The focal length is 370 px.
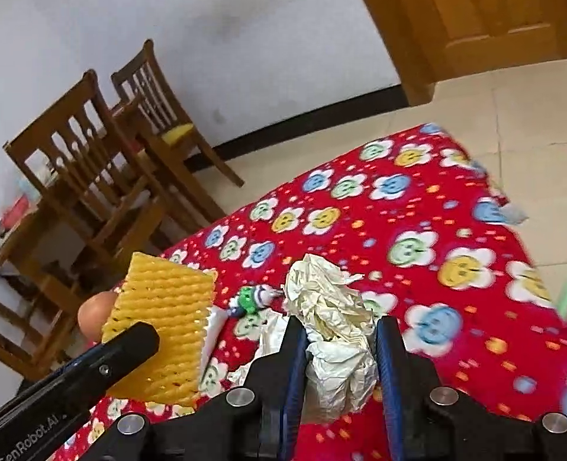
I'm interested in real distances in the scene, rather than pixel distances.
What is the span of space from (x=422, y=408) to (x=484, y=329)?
143mm

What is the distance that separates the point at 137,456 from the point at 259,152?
217.2cm

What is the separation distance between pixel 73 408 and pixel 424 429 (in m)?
0.12

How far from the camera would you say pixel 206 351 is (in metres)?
0.30

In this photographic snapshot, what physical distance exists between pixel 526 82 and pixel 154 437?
1707 millimetres

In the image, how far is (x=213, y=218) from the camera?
1599 millimetres

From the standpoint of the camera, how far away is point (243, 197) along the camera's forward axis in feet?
6.08

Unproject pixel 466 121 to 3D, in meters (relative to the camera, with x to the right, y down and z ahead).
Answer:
(0.710, -0.439, 1.276)

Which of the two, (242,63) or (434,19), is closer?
(434,19)

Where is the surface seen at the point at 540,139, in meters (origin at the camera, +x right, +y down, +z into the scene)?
(0.848, -0.315, 0.981)

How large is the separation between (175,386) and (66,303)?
1123 millimetres

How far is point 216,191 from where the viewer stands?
2104 millimetres

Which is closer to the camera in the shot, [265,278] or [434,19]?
[265,278]

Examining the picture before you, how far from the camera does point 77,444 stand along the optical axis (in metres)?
0.33

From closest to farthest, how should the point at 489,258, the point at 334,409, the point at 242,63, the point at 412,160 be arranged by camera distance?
the point at 334,409 → the point at 489,258 → the point at 412,160 → the point at 242,63

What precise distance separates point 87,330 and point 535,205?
3.474 ft

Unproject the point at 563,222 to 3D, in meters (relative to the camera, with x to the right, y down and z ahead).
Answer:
(0.720, -0.022, 0.748)

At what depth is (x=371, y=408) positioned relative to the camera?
0.631ft

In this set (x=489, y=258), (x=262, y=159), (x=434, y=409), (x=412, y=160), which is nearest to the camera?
(x=434, y=409)

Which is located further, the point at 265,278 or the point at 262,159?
the point at 262,159

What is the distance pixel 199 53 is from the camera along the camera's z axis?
1.81 meters

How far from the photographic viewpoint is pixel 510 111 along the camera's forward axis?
1.16m

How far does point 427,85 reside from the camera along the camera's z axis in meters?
1.56
